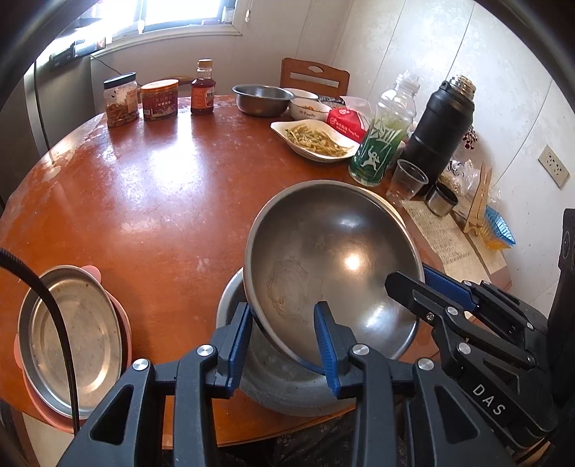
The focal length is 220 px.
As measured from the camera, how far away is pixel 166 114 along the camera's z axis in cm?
41.6

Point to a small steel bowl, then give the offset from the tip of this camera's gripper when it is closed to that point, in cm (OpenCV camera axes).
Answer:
(262, 99), offset (-5.4, -39.5, 30.4)

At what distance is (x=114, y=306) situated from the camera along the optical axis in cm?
14.4

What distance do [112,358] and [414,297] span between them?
227mm

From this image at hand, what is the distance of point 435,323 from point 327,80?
138.0cm

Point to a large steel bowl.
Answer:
(331, 259)

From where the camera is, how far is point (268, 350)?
0.19 meters

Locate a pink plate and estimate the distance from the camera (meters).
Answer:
(127, 333), 0.137 meters

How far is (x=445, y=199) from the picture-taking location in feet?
1.16

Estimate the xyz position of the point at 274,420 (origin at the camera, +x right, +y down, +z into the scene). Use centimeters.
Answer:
(-1.0, 14.7, 14.9)

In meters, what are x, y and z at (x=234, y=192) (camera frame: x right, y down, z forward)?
(-0.072, -0.082, 0.300)

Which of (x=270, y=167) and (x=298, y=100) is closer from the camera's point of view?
(x=270, y=167)

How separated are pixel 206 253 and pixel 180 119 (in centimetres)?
41.1

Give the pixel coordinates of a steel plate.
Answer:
(72, 341)

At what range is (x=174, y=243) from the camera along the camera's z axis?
0.760ft

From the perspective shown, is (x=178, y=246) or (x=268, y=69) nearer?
(x=178, y=246)

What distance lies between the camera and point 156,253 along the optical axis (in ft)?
0.72

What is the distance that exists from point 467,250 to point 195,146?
1.940 feet

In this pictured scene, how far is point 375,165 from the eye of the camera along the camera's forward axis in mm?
344

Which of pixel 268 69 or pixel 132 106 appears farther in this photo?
pixel 268 69

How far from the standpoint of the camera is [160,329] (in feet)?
0.57
